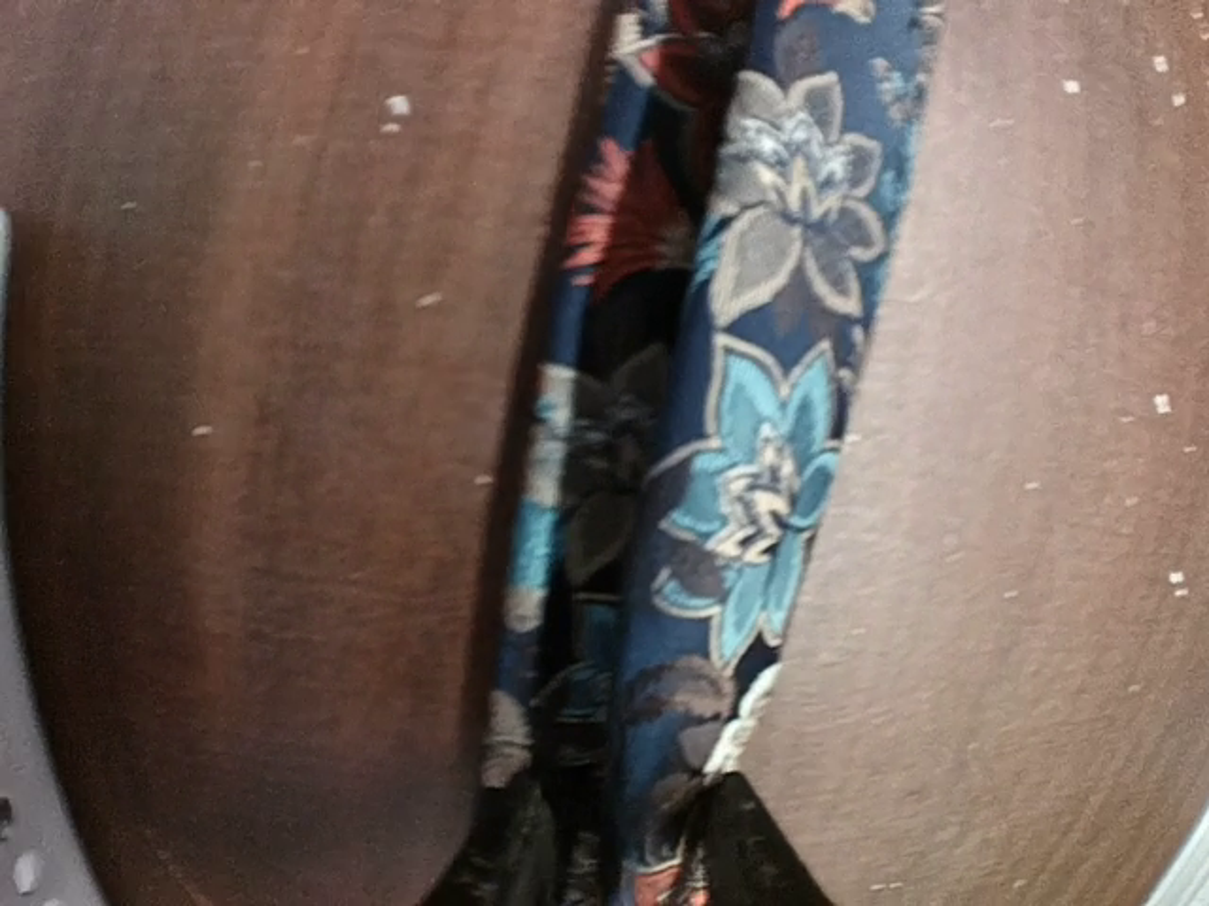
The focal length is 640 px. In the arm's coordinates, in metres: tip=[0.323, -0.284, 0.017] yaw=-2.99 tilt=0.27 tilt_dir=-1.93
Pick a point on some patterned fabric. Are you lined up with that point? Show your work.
Patterned fabric: pixel (745, 184)
Where the gripper would land: (619, 764)
Error right in the image ≈ 0.012 m
Error up in the image ≈ 0.089 m
Image right, in the arm's axes = (cos(yaw), sin(yaw)) = (cos(-2.99), sin(-2.99)) = (-0.989, -0.151)
Image up, in the arm's axes = (-sin(yaw), cos(yaw)) = (0.151, -0.989)
Move = error right * image right + error up * image up = 0.012 * (-0.989, -0.151) + 0.089 * (0.151, -0.989) = (0.002, -0.090) m
Goal = tip + move = (0.323, -0.284) + (0.002, -0.090) = (0.325, -0.374) m
Length of the move = sqrt(0.002^2 + (-0.090)^2) = 0.090 m
Lined up (within 0.02 m)? 0.090 >= 0.02, so no
